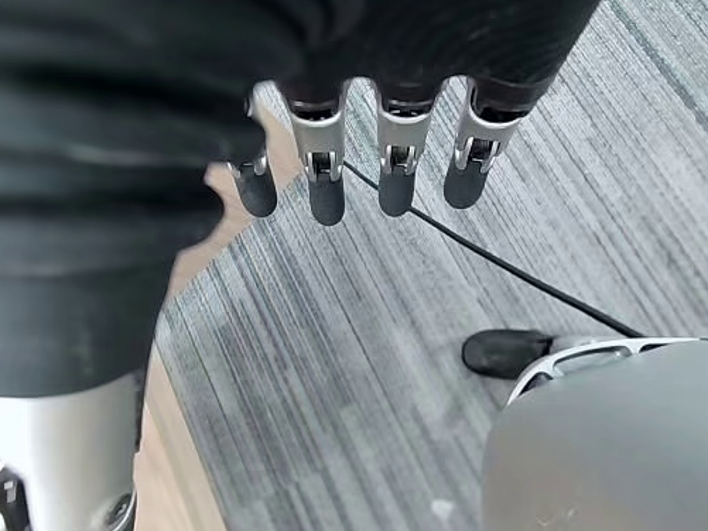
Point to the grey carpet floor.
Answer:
(346,374)

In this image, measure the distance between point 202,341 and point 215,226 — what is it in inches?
25.96

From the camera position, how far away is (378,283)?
632 mm

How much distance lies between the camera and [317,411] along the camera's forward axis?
0.615 meters

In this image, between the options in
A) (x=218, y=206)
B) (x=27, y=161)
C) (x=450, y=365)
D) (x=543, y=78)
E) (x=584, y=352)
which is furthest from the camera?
(x=450, y=365)

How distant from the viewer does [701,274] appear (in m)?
0.543

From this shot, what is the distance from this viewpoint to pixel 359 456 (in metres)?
0.588

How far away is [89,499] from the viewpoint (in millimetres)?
76

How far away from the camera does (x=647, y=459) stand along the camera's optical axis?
0.400 ft

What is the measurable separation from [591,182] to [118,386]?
0.631m

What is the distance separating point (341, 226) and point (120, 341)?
0.602 m

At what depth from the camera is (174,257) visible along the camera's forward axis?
0.069m

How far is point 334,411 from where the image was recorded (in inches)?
23.97

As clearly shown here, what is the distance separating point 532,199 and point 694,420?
1.679 feet

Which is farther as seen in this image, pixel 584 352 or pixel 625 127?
pixel 625 127

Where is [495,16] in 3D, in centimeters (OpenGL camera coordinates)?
(2.0, 3.6, -7.2)

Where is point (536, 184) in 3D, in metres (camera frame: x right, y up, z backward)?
(0.230, 0.101, -0.610)

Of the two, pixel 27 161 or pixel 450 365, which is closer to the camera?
pixel 27 161
